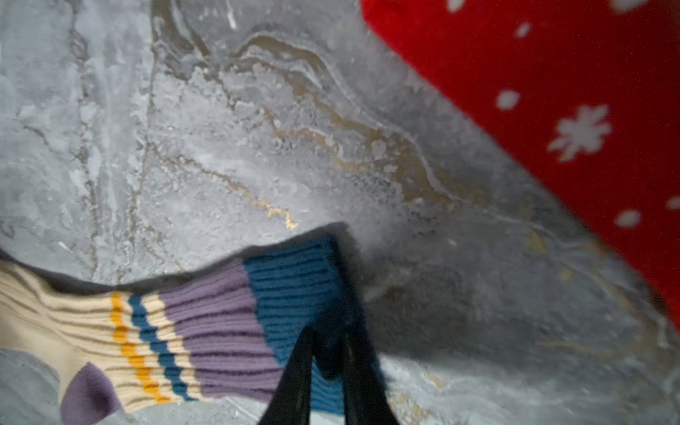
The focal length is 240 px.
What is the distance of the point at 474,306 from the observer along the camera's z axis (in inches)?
3.25

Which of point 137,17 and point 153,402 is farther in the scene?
point 153,402

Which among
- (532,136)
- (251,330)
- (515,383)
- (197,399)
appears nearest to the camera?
(532,136)

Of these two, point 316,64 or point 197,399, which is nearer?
point 316,64

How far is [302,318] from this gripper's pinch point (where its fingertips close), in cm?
1.5

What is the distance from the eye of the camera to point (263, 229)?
0.318ft

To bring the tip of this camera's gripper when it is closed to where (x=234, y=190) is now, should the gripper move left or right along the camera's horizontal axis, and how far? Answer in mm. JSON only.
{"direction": "left", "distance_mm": 39}

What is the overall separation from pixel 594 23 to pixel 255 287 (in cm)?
12.4

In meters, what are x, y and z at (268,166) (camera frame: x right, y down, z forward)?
(-0.023, -0.015, 0.090)

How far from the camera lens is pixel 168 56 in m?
0.089

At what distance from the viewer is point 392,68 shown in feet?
0.235

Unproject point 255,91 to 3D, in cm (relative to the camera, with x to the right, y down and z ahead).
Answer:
(-2.7, -3.9, 8.4)

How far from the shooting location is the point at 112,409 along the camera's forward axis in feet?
0.532

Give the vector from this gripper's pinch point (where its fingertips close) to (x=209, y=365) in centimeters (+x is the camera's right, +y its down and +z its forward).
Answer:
(-6.3, 2.4, 2.6)

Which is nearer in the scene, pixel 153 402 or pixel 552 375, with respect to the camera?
pixel 552 375

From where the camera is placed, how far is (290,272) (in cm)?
9.4

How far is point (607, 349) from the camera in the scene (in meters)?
0.075

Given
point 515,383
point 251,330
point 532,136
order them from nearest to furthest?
point 532,136 → point 515,383 → point 251,330

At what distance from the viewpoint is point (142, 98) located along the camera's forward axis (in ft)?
0.317

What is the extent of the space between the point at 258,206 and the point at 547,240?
98mm

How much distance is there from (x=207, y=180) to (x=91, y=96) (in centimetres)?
6.4

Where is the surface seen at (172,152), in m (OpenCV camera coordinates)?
(-0.066, -0.022, 0.099)

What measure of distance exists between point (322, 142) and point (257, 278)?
2.31 inches

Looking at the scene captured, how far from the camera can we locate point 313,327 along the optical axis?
0.094 meters

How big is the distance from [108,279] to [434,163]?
0.172m

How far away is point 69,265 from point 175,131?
4.43 inches

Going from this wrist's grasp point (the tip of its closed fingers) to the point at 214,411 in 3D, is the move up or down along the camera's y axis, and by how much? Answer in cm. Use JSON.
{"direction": "down", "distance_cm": 5.7}
